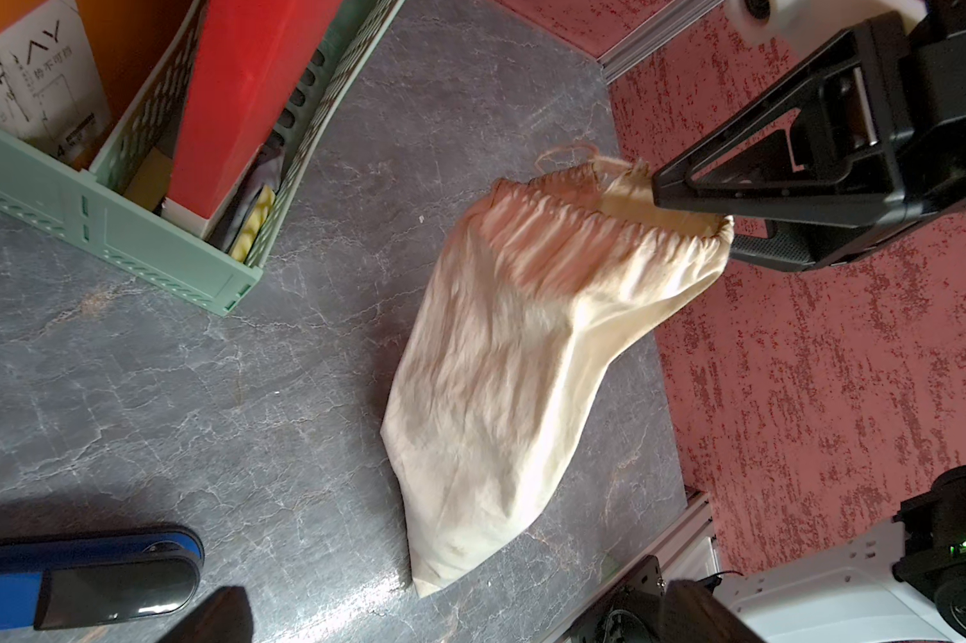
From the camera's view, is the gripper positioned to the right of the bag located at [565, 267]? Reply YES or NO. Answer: NO
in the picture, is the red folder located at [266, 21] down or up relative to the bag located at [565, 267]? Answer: up
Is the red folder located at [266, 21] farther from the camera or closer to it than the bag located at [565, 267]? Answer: closer
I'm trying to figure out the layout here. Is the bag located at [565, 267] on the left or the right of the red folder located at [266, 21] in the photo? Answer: right
